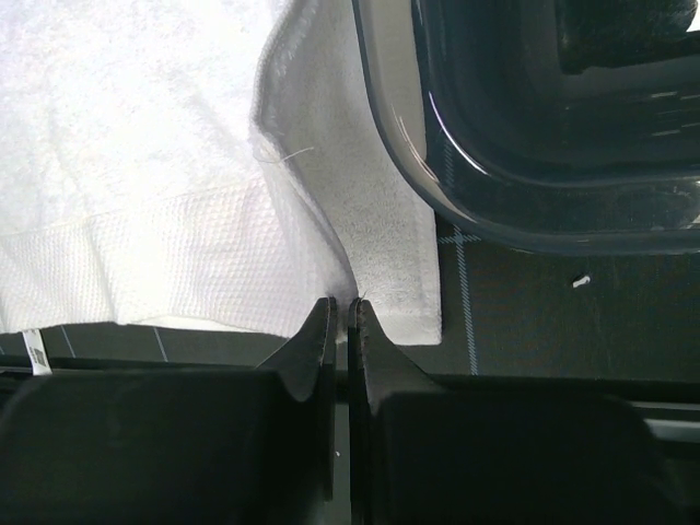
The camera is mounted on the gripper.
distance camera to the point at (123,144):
24.8 centimeters
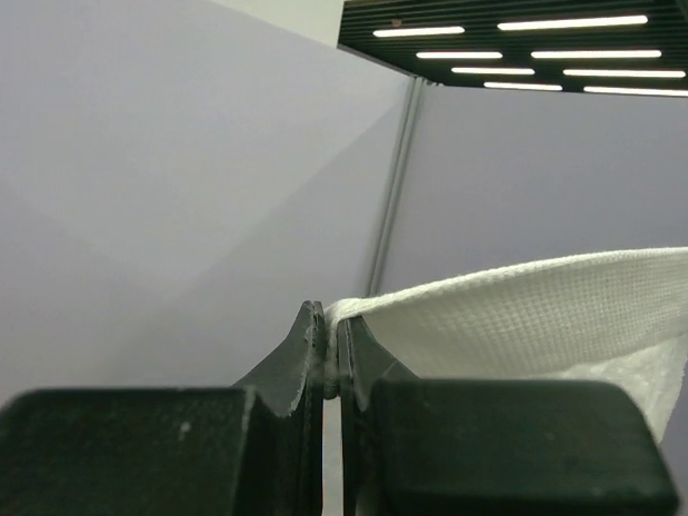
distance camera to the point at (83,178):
66.9 centimeters
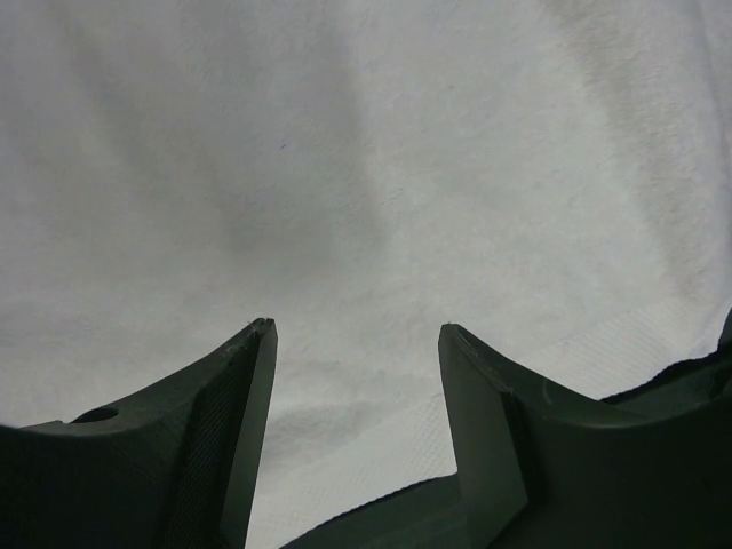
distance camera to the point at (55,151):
14.5 centimeters
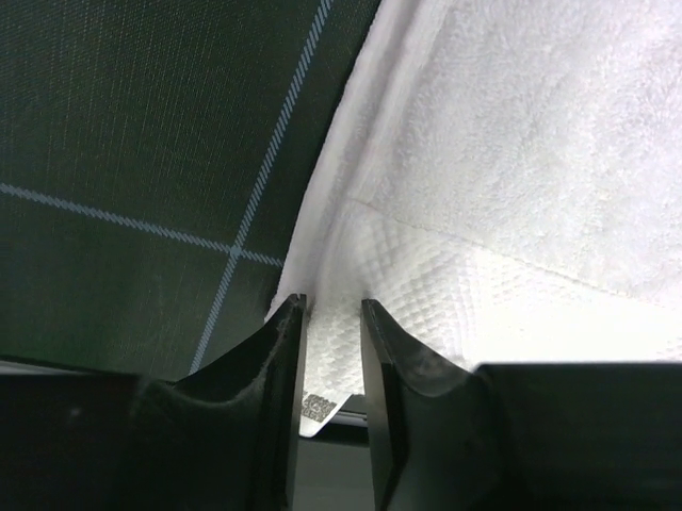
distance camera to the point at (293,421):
10.3 centimeters
